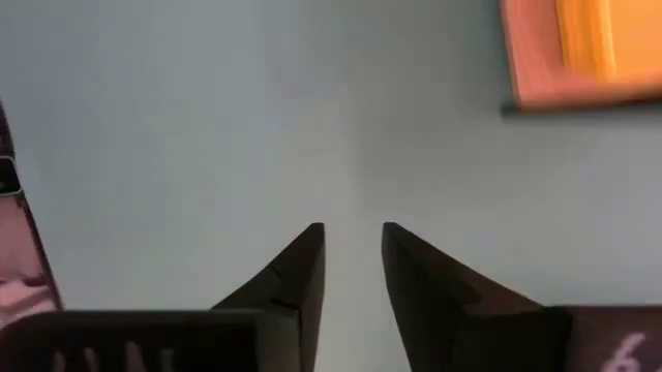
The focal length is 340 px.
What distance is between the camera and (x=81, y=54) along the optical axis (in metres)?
0.348

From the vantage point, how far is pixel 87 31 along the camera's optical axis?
13.49 inches

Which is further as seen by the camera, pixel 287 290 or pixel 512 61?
pixel 512 61

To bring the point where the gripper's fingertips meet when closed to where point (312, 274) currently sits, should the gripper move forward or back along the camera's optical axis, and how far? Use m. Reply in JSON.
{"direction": "back", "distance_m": 0.036}

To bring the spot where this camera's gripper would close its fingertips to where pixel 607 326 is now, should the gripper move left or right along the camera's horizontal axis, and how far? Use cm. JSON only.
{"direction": "right", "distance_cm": 2.0}

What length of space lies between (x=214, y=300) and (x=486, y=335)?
0.363 metres

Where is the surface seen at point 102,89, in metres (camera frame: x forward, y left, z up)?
(0.350, 0.238, 0.098)

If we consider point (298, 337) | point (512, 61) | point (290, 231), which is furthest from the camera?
point (290, 231)

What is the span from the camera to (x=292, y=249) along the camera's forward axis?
0.085 meters

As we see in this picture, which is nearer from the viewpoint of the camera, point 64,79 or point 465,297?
point 465,297

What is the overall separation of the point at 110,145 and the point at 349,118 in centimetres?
25.9

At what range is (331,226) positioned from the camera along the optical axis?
0.330 metres

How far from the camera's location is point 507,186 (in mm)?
296

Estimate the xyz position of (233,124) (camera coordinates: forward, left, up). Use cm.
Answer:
(33.2, 9.5, 5.7)

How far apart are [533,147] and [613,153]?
63 mm

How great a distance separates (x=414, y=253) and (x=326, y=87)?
252mm

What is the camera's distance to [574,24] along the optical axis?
221 mm

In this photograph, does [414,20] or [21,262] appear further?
[21,262]

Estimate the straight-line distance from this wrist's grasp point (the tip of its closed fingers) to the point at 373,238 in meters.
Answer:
0.221

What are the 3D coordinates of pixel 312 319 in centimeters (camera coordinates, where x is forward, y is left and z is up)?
(7.6, 0.4, -3.1)

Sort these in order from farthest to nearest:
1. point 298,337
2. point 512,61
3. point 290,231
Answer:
point 290,231, point 512,61, point 298,337

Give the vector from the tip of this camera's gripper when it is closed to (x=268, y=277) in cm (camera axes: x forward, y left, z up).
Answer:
(-3.9, 2.3, -0.1)

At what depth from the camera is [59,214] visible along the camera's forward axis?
38.3 cm

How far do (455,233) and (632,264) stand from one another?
0.149m

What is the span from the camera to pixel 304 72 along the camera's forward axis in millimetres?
312

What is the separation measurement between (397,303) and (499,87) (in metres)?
0.258

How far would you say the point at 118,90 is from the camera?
1.139 ft
